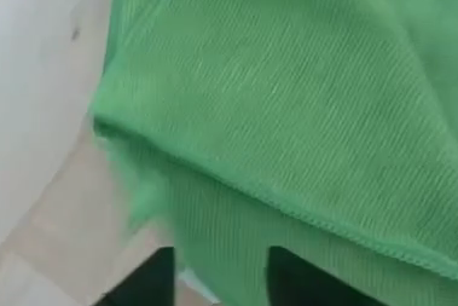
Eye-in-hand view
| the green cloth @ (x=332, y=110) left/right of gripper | Right. |
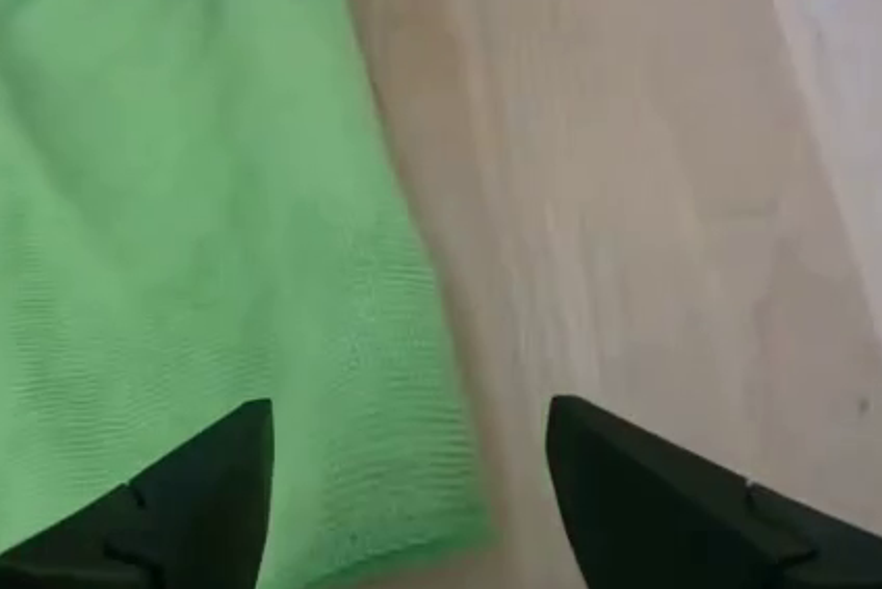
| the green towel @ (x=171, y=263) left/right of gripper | Left. |
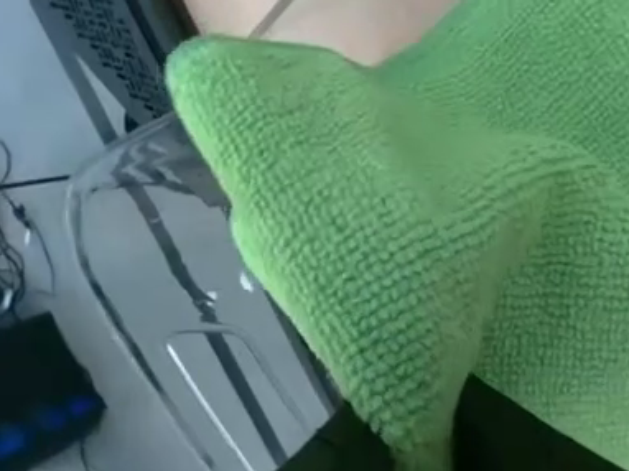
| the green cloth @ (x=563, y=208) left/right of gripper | Right. |
